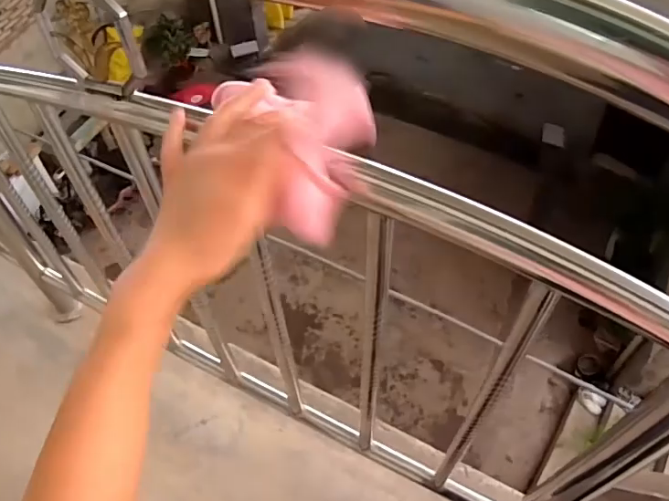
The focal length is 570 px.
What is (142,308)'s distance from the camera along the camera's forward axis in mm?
308

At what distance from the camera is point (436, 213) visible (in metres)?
0.356

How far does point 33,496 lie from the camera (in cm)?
26.1

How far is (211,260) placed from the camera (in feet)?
1.027

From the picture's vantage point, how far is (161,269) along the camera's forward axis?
12.30 inches

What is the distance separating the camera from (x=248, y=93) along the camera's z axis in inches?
15.06

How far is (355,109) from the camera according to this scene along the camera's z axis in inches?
15.27

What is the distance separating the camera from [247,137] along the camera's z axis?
0.342 metres
